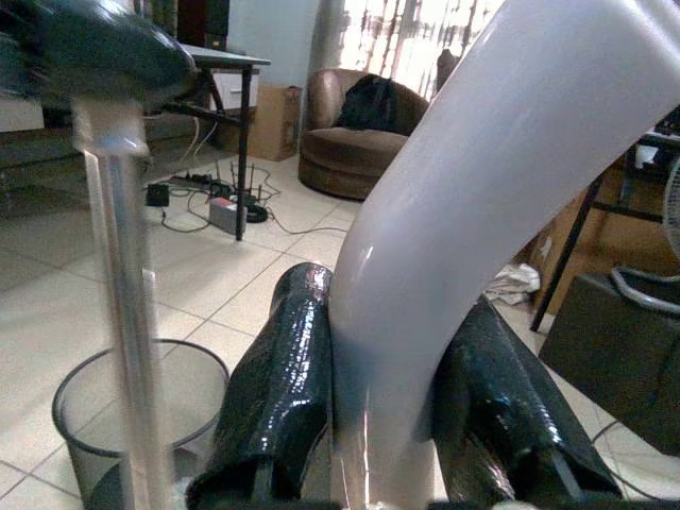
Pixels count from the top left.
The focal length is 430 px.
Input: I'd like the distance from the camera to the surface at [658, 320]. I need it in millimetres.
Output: Approximately 945 millimetres
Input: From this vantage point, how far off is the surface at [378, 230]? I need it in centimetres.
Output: Approximately 6.5 centimetres
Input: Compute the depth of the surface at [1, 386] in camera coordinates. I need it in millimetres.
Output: Approximately 864 millimetres
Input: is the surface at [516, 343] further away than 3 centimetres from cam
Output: Yes
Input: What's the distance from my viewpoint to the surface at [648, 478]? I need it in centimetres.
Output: Approximately 88.6 centimetres
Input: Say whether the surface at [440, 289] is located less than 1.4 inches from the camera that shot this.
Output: No
